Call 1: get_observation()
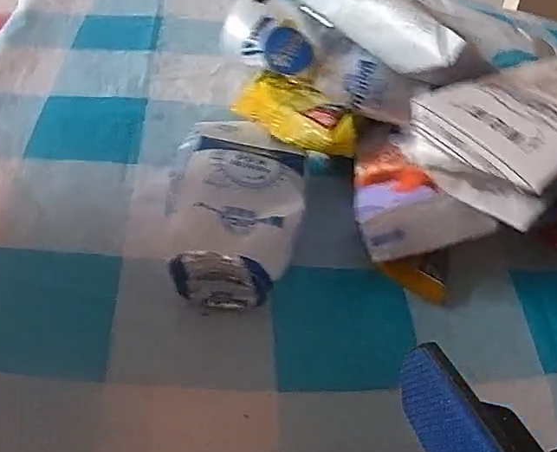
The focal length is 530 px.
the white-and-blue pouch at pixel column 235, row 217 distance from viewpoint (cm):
20
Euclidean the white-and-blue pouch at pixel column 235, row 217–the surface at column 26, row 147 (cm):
12
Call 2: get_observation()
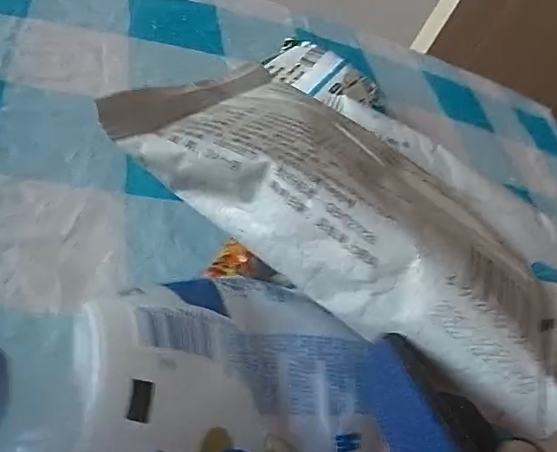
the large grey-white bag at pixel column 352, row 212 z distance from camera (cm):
13
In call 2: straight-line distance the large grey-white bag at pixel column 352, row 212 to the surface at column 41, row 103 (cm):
15
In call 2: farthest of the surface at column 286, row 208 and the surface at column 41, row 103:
surface at column 41, row 103
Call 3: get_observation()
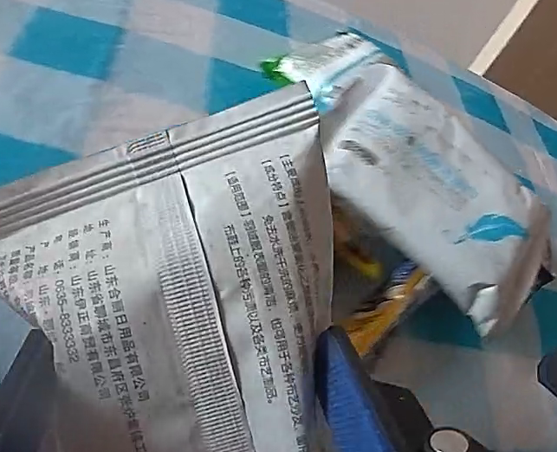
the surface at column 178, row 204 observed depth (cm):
12
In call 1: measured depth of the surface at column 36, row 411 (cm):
15
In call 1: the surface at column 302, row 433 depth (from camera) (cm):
17
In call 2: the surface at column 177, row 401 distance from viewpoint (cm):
11
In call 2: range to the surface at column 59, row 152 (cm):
20
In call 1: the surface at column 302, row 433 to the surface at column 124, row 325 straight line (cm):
7
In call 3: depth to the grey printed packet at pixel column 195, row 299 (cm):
11
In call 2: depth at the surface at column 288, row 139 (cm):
14
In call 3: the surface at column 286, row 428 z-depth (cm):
11
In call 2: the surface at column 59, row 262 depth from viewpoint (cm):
17
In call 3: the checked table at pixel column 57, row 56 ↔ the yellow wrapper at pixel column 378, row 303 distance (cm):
21
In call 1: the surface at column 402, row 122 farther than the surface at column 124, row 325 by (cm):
3
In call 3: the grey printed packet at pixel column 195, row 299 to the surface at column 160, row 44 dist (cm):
24
